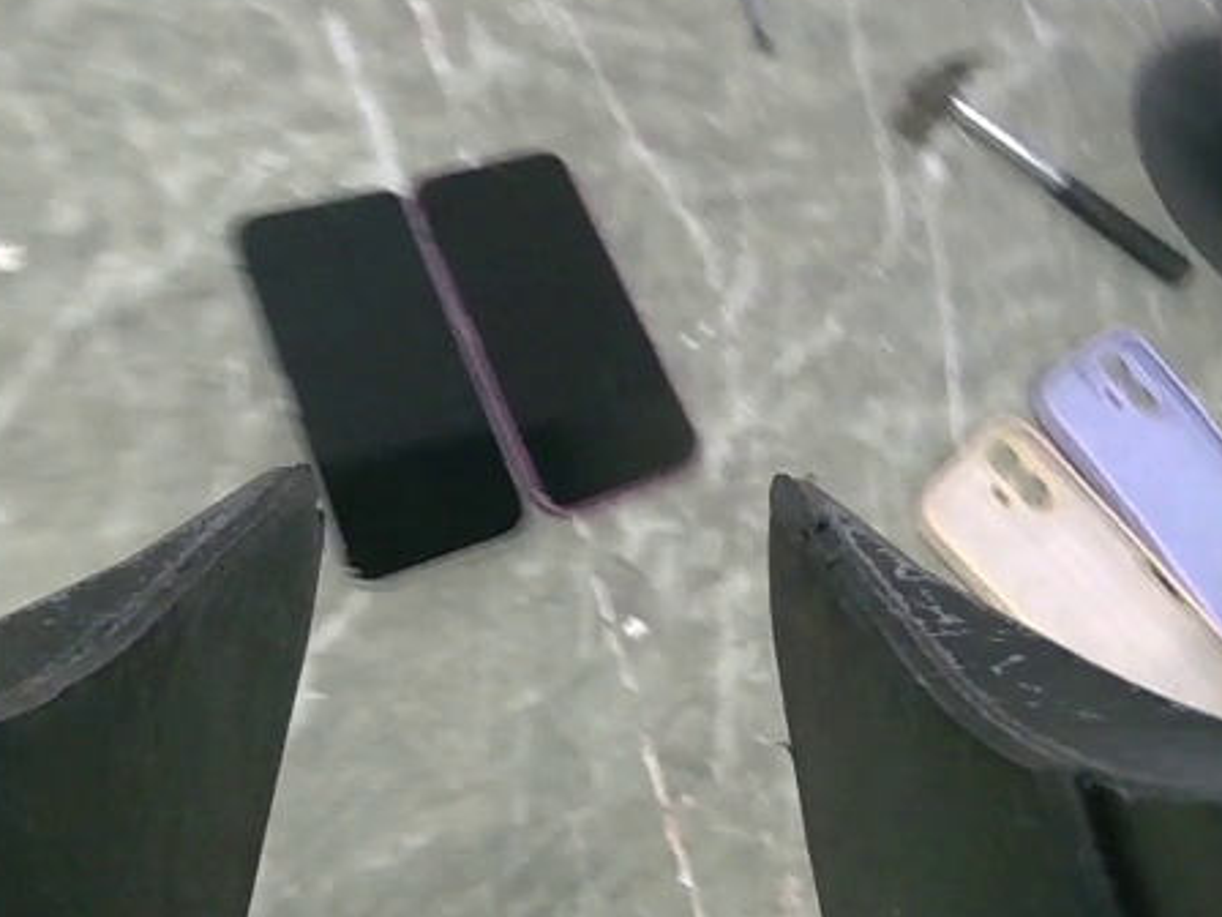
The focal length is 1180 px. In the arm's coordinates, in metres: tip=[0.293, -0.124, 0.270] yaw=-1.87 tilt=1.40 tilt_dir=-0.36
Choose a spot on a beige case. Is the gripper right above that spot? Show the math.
Beige case: at (1048, 558)
Going straight down, the gripper lands at: (316, 793)
Error right in the image ~ 0.287 m
Error up in the image ~ 0.107 m
Image right, in the arm's axes = (cos(yaw), sin(yaw)) = (cos(-1.87), sin(-1.87)) = (-0.295, -0.956)
Image up, in the arm's axes = (-sin(yaw), cos(yaw)) = (0.956, -0.295)
Move = error right * image right + error up * image up = 0.287 * (-0.295, -0.956) + 0.107 * (0.956, -0.295) = (0.018, -0.306) m
Goal = tip + move = (0.293, -0.124) + (0.018, -0.306) = (0.311, -0.430) m
Length of the move = sqrt(0.018**2 + (-0.306)**2) = 0.307 m
Lined up (within 0.02 m)? 0.307 >= 0.02, so no
